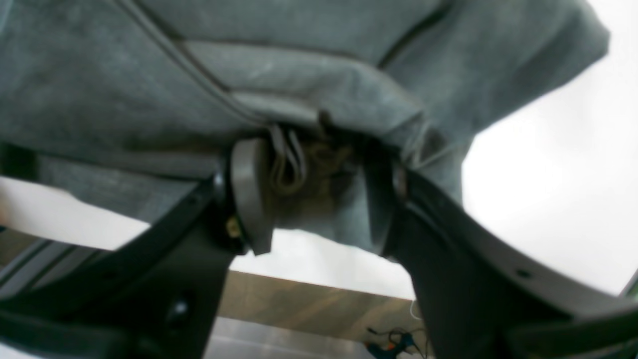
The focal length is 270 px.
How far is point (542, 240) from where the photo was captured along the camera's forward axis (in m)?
0.144

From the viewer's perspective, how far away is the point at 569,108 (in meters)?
0.114

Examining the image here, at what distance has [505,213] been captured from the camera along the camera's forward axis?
137 mm

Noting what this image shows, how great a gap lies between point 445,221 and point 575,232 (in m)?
0.124

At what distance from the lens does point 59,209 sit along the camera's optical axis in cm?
14.9

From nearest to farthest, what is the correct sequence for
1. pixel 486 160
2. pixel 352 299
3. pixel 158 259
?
pixel 158 259 < pixel 486 160 < pixel 352 299

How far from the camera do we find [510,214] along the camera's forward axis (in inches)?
5.41

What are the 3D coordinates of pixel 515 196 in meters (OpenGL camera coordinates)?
(0.096, -0.008, -0.133)

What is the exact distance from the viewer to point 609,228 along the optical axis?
0.456 feet

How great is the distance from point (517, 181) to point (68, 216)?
237 millimetres

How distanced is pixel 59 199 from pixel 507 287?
20.2 centimetres

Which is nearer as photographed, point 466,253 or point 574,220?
point 466,253

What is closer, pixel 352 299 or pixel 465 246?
pixel 465 246

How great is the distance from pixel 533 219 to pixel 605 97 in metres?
0.061

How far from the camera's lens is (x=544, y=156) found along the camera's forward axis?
0.124m

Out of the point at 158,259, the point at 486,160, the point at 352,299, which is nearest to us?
the point at 158,259

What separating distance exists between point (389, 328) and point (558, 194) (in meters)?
1.304

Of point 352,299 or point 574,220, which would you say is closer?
point 574,220

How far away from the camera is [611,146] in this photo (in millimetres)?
120

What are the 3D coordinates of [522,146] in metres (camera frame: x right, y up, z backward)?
(0.091, 0.015, -0.122)

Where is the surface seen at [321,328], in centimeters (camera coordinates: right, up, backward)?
(0.6, -68.4, -125.4)

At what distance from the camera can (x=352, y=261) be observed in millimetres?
157

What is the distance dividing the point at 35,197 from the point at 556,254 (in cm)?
28.6
